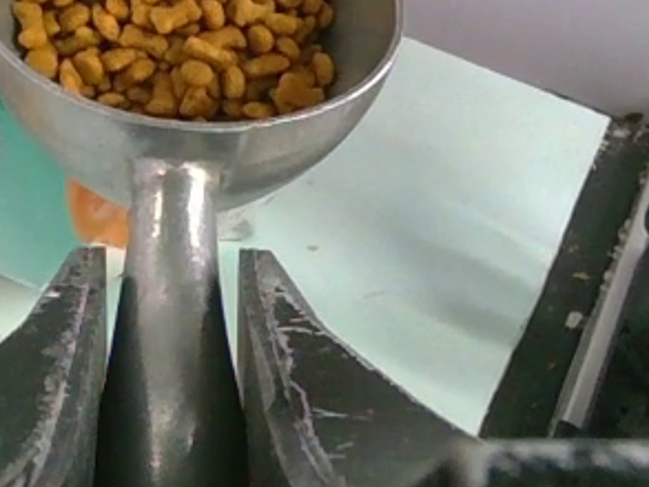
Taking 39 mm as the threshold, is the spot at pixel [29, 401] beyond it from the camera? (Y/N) Y
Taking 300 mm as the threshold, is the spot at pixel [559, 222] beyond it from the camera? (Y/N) Y
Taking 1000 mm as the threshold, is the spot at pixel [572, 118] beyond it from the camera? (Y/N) N
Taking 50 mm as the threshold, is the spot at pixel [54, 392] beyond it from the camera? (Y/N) Y
